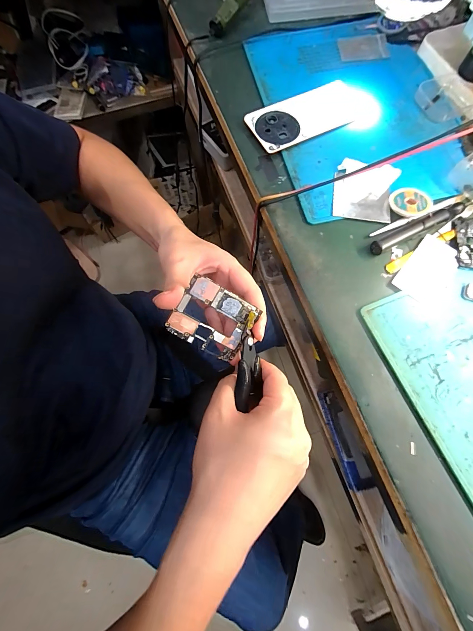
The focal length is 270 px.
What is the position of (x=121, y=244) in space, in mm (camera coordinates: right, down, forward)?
(-516, -318, 1204)

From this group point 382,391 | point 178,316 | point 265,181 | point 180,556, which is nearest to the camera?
point 180,556

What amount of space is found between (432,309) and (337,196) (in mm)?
168

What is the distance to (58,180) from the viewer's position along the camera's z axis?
322 mm

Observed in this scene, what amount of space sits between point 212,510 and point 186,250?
0.206 m

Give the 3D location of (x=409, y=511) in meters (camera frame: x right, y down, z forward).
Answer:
(0.149, 0.169, 0.231)

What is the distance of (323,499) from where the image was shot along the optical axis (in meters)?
0.881

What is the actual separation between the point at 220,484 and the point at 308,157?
0.377m

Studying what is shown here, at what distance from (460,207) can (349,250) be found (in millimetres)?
140

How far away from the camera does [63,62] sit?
2.354ft

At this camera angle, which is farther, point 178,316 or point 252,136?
point 252,136

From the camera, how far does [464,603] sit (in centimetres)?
21.0

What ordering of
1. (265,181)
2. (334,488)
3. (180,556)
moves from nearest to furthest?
(180,556)
(265,181)
(334,488)

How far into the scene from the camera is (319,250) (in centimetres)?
31.0

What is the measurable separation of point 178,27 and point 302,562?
1367mm

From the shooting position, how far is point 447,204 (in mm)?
318

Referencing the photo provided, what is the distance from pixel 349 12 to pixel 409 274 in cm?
46.7

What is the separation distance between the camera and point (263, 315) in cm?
23.1

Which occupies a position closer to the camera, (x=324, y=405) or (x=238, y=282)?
(x=238, y=282)

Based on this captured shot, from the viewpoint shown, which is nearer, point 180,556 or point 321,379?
point 180,556

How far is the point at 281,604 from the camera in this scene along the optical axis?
417 mm

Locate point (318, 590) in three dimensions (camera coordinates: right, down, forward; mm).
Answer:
(249, 839, 818)

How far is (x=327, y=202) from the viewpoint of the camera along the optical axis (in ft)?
1.078
